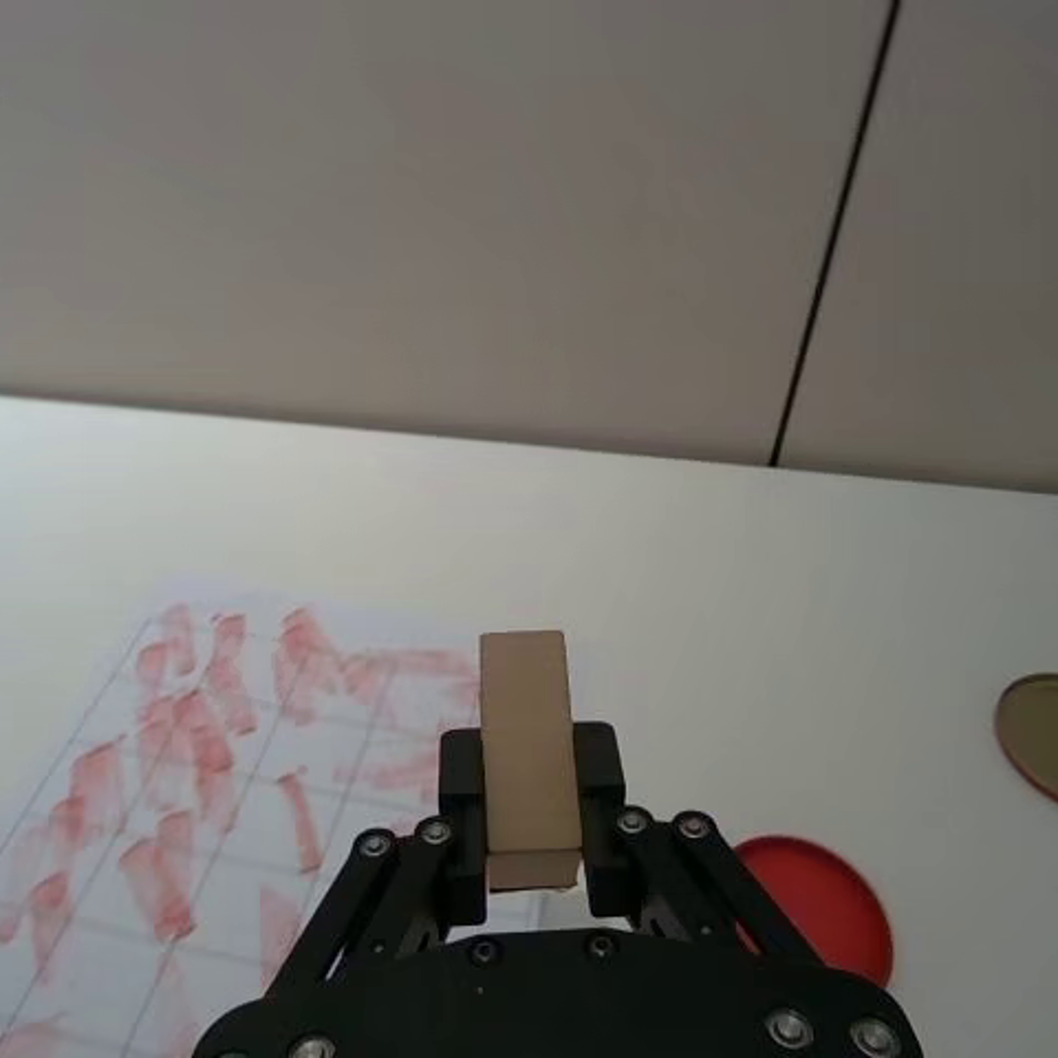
In the real world, how long is the stamp? Report lengths in metres. Round it.
Answer:
approx. 0.05 m
I'm wondering whether the stamp is less wide than 0.036 m. (yes/no)
Answer:
yes
